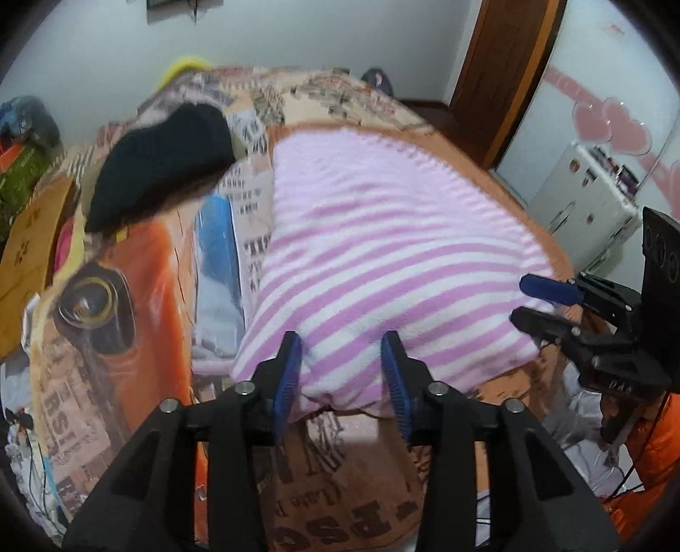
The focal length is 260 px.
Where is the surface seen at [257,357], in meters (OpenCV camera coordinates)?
(-0.044, 0.044, 0.130)

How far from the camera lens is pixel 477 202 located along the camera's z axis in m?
0.246

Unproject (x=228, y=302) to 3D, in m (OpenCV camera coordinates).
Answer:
(-0.090, 0.023, 0.197)

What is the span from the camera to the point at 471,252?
0.171m

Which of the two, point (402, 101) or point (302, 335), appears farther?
point (402, 101)

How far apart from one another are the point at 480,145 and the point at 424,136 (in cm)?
174.4

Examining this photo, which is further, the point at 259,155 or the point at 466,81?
the point at 466,81

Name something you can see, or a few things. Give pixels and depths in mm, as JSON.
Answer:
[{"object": "pants", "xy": [383, 263], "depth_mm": 155}, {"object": "bed", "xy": [140, 306], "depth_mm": 214}, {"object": "black garment", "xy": [162, 161], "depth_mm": 285}]

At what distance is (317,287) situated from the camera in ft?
0.475

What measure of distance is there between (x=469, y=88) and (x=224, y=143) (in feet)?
7.882

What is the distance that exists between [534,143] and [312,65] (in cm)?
142.2

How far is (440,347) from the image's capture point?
0.452 ft

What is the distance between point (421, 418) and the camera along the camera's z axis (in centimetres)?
6.9

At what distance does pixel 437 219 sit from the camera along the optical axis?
0.193 meters

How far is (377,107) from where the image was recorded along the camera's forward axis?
18.99 inches

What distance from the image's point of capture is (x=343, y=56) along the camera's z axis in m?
1.316

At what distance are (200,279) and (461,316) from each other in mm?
220

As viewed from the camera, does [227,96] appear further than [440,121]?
No
